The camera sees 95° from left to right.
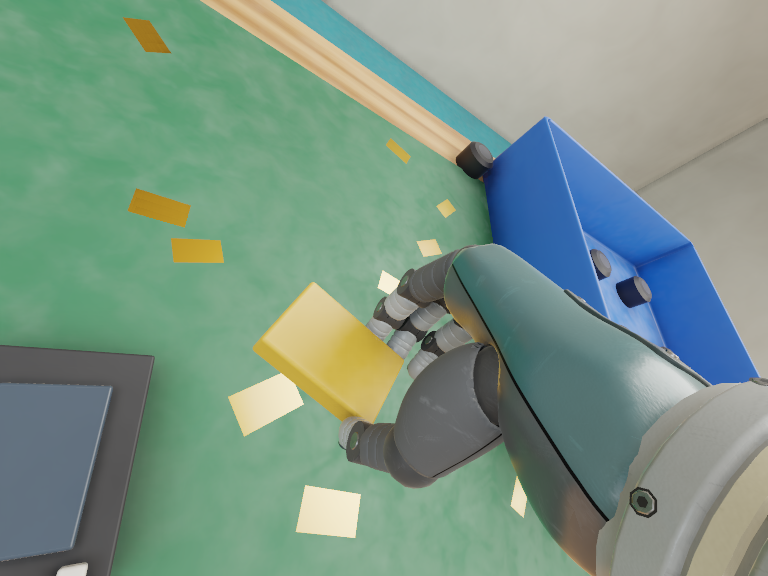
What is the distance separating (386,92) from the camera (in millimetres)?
643

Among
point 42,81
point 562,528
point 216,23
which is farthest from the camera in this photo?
point 216,23

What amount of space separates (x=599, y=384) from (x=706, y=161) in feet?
13.16

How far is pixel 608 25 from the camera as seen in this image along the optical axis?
2191 mm

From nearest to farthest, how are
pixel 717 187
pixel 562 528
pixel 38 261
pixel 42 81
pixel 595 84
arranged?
1. pixel 562 528
2. pixel 38 261
3. pixel 42 81
4. pixel 595 84
5. pixel 717 187

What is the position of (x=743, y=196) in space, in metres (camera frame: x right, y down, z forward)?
(2.683, -0.683, 2.635)

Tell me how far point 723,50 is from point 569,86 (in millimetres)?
911

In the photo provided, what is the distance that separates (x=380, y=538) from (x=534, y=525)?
8.55 inches

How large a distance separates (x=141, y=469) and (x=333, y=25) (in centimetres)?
250.7

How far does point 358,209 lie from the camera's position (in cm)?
46.7

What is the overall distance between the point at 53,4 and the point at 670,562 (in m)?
0.56

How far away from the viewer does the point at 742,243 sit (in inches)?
100.55

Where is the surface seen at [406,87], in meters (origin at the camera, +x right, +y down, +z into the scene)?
(0.146, -1.305, 2.297)

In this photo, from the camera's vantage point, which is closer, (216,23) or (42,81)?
(42,81)

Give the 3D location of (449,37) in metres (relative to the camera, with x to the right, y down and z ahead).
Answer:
(0.423, -1.619, 2.281)

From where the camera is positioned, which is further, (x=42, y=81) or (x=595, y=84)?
(x=595, y=84)

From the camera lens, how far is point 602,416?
66 millimetres

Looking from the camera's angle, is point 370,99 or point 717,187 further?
point 717,187

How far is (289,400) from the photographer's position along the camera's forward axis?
31.5 centimetres

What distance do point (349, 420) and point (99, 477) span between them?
16.0cm

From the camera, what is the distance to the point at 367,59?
2.16 m

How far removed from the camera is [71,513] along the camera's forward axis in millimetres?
190

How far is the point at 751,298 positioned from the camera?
2.42 metres
